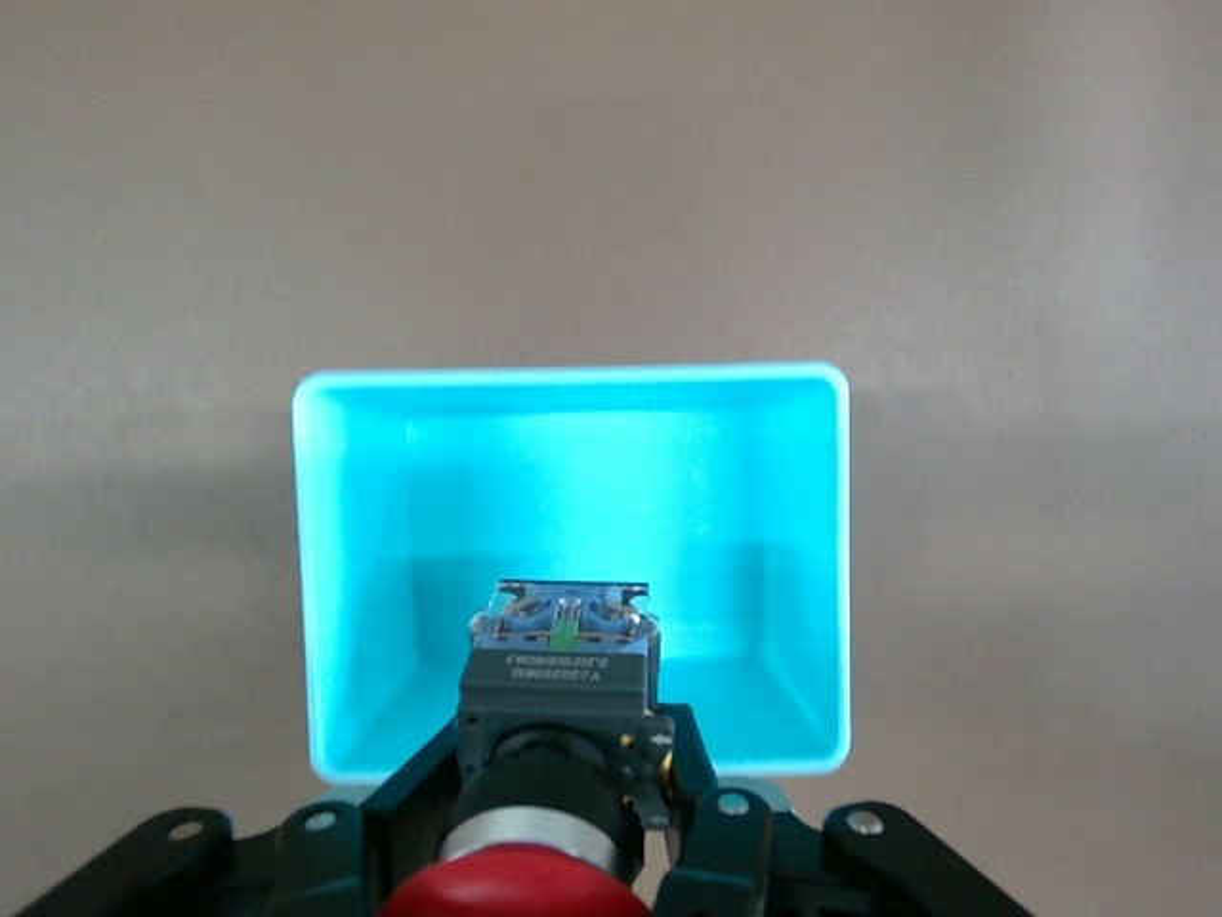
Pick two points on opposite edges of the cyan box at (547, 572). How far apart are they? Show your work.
Physical size ≈ 14.1 cm
Endpoints: (303, 577), (849, 568)
Size in pixels = √((849 − 303)² + (577 − 568)²) = 546 px
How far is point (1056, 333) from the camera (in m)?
0.258
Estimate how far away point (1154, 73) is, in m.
0.252
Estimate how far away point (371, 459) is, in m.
0.229
